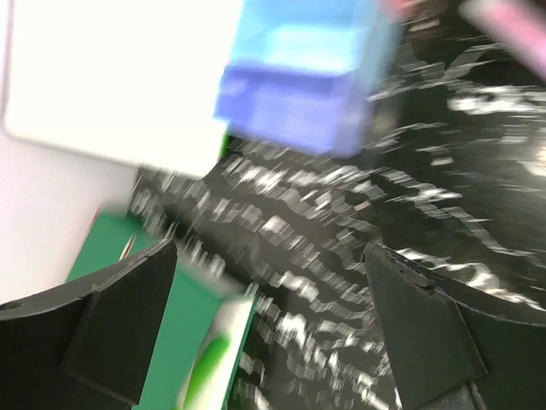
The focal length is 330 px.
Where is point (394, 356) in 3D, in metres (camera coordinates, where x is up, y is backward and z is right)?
(-0.053, -0.117, 0.043)

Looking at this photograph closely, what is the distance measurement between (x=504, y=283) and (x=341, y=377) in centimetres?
19.8

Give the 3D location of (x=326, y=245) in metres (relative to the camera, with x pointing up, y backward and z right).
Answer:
(-0.044, -0.389, 0.061)

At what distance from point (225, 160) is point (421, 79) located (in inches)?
10.95

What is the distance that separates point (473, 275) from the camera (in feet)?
0.98

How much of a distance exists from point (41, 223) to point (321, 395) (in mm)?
492

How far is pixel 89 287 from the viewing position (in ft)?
0.30

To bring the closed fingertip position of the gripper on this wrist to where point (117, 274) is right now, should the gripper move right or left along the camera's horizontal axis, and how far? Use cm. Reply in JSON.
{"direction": "left", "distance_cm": 4.7}

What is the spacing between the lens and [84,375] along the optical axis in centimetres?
8.0

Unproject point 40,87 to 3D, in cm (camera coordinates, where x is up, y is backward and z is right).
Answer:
(16.1, -44.1, -31.3)

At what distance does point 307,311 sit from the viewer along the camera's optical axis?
403 millimetres

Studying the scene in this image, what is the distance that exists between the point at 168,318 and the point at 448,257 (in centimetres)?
33.1

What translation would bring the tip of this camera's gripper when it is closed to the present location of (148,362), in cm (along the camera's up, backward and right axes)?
(-3.8, 2.7, -4.5)

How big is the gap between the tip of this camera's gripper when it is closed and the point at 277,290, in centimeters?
29.4

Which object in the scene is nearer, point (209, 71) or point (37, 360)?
point (37, 360)

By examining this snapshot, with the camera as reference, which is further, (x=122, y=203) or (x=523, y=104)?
(x=122, y=203)

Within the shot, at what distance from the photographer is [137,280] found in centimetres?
11.1

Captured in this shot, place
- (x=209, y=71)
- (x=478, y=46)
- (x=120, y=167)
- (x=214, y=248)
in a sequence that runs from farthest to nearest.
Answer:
(x=120, y=167) > (x=214, y=248) > (x=209, y=71) > (x=478, y=46)

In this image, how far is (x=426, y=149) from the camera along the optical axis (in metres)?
0.32

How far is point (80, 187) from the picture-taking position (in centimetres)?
56.0

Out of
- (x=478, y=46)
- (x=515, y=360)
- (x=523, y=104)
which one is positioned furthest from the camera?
(x=478, y=46)

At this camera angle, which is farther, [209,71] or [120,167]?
[120,167]

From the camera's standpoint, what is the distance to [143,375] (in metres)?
0.12

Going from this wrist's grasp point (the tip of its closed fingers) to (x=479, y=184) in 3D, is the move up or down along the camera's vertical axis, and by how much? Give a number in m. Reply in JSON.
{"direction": "up", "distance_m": 0.041}

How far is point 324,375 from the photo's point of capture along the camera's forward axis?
15.25 inches

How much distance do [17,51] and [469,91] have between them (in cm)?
53.9

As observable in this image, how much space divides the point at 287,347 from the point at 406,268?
0.35 metres
